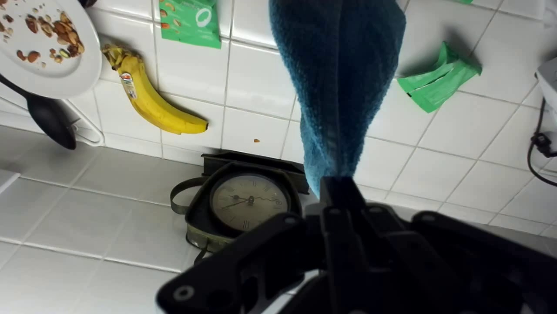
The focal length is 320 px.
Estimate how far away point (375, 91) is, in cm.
16.6
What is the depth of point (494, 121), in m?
0.505
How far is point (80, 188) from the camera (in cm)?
52.9
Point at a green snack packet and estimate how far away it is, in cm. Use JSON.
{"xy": [188, 15], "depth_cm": 42.6}
